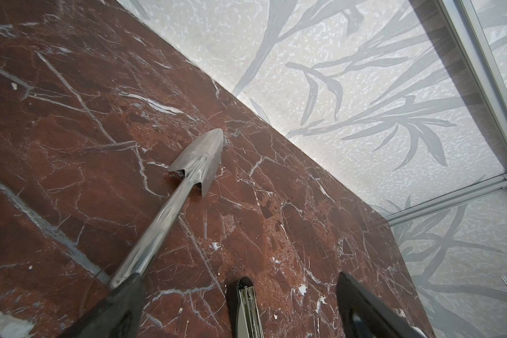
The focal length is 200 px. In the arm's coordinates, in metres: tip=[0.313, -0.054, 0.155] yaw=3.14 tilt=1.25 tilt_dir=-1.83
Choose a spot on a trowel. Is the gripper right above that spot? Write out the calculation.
Trowel: at (200, 156)
Going straight down, the gripper lands at: (143, 316)
Gap right in the picture ≈ 0.019 m
Gap up in the picture ≈ 0.181 m
Picture right, in the arm's axes = (cos(yaw), sin(yaw)) = (cos(3.14), sin(3.14)) = (-1.000, 0.002)
Picture up, in the arm's axes = (-sin(yaw), cos(yaw)) = (-0.002, -1.000)
Move = gap right × picture right + gap up × picture up = 0.019 × (-1.000, 0.002) + 0.181 × (-0.002, -1.000) = (-0.019, -0.181) m
Target = tip + move = (0.313, -0.054) + (-0.019, -0.181) = (0.294, -0.235) m
Length of the move = √((-0.019)² + (-0.181)²) = 0.182 m
Lined up (within 0.02 m)? 0.182 ≥ 0.02, so no
